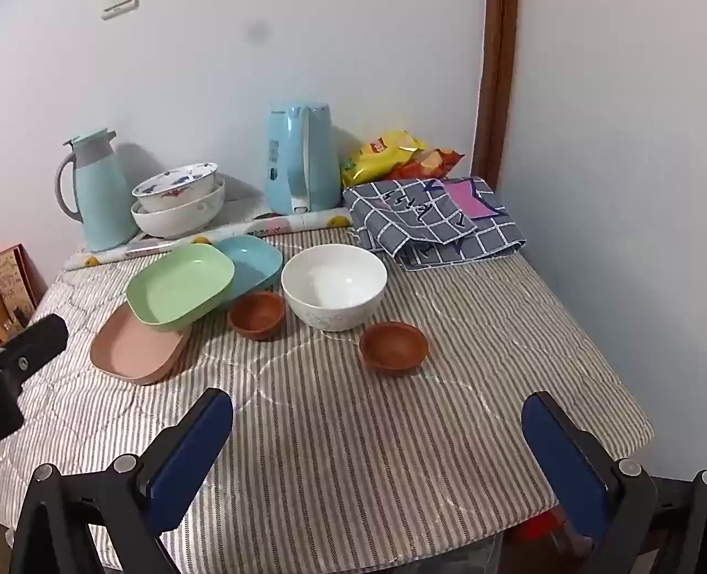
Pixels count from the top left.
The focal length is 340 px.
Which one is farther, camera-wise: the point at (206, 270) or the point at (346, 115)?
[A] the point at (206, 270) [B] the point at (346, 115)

B

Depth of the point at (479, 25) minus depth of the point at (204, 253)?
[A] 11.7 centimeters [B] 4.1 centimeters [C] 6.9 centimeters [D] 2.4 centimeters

A

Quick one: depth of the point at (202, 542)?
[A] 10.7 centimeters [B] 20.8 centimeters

B

